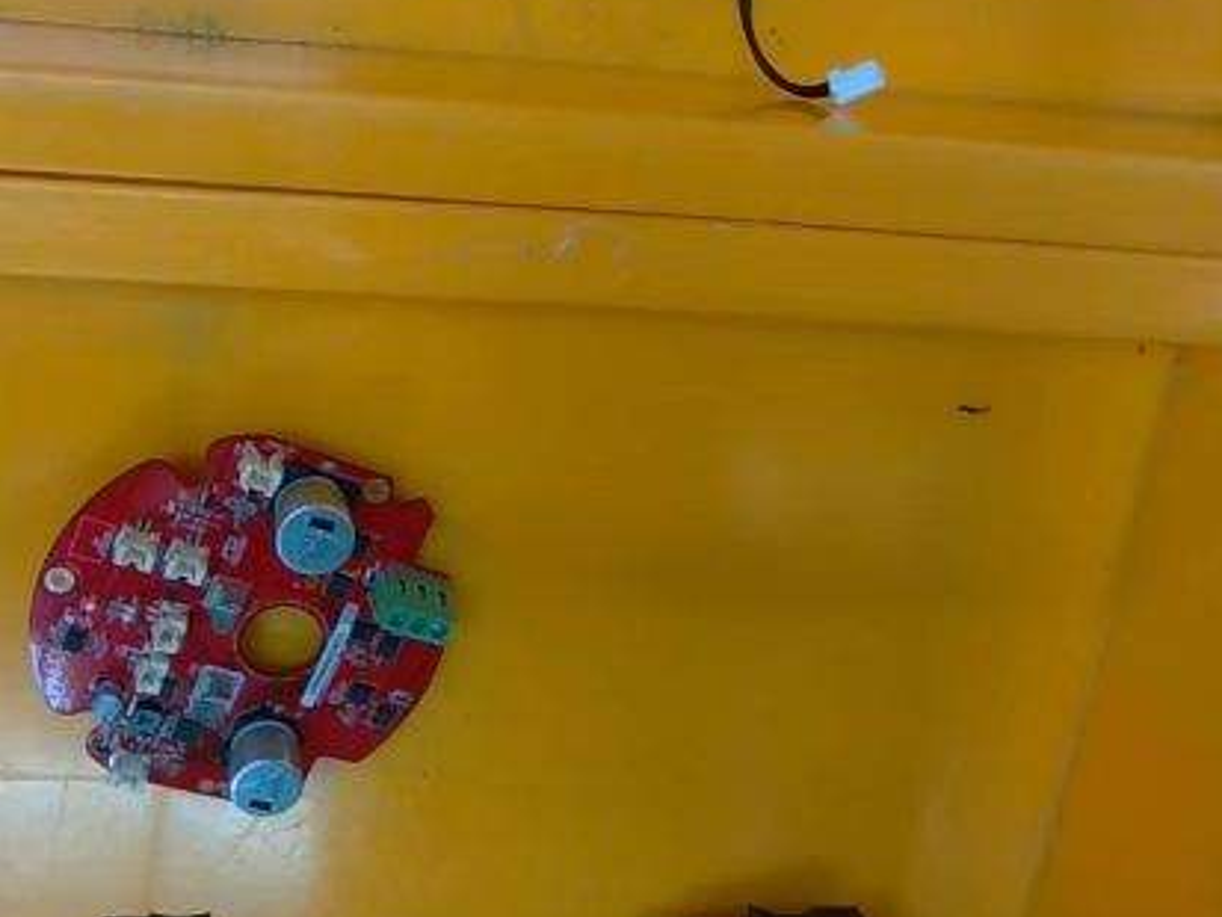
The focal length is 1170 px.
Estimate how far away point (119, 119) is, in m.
0.172
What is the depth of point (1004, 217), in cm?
18.6
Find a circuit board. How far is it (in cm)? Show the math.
Pixel: (149, 610)
Edges: (29, 650), (441, 582)
Size in the image = sqrt((441 - 29)**2 + (650 - 582)**2) = 418 px
True size ~ 9.1 cm
Depth = focal length * true size / size in the image = 1170 * 9.1 / 418 = 25.5 cm
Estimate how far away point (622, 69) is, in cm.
23.7
